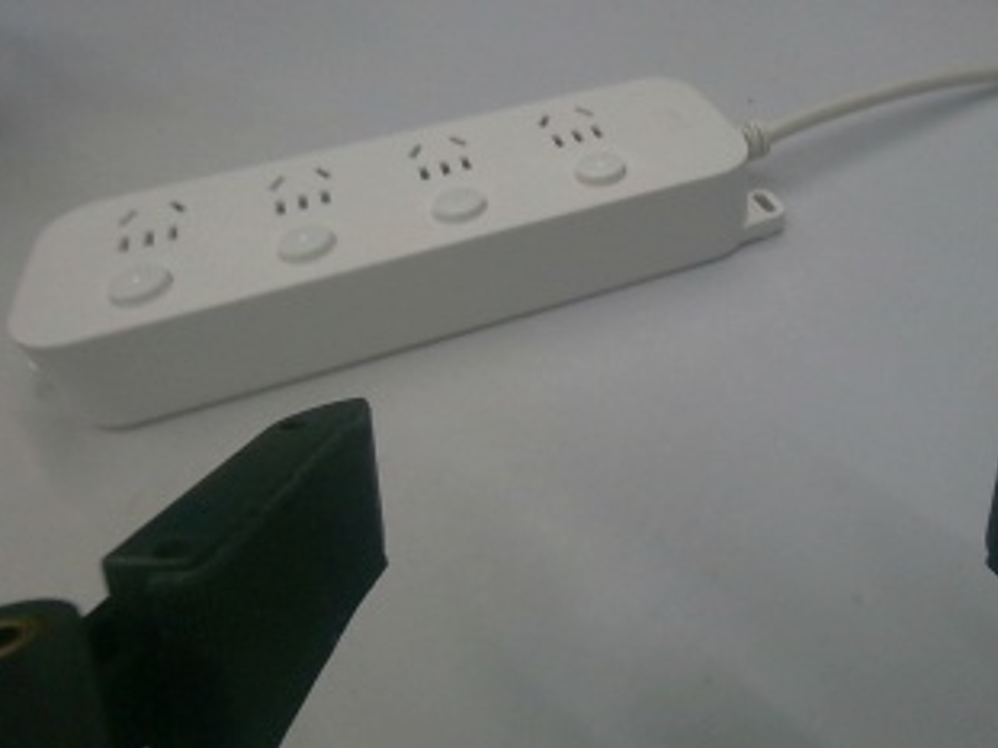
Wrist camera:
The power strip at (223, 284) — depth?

About 176 mm

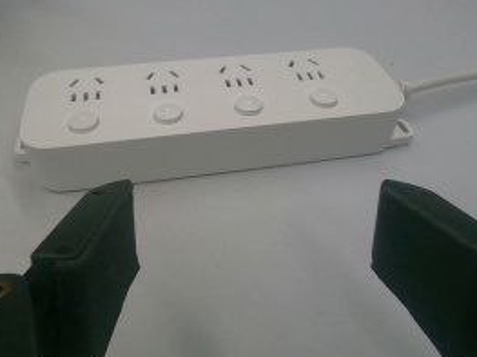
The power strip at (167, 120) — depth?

About 194 mm

